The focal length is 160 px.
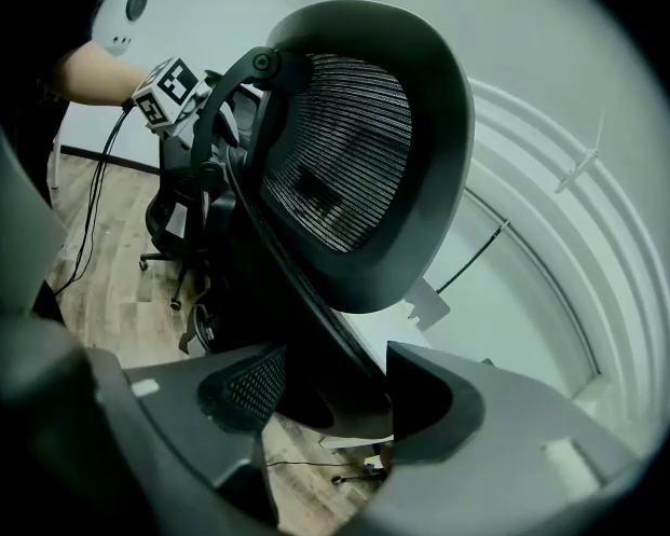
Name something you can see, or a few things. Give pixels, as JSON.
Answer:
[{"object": "mesh backrest", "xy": [347, 147]}]

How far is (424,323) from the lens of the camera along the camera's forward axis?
36.62 inches

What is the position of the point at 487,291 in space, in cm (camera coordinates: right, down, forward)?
(113.2, 17.8, 94.0)

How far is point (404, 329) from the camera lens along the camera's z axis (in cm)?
83.9

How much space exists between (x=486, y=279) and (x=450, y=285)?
280mm

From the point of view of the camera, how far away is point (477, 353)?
921mm

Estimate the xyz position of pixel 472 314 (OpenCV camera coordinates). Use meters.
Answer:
(1.032, 0.352, 0.986)

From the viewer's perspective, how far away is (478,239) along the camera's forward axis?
3.268ft

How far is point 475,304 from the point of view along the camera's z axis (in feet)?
3.216

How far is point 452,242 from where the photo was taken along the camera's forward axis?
110.5 centimetres

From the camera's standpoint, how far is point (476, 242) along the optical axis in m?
1.005

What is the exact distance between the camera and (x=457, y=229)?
1.083m
